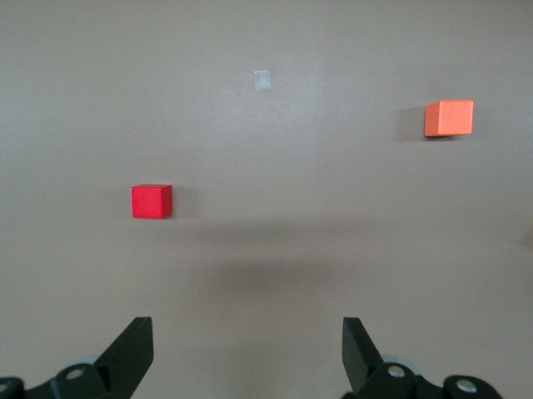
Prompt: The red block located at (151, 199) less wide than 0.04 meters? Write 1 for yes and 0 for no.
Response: 0

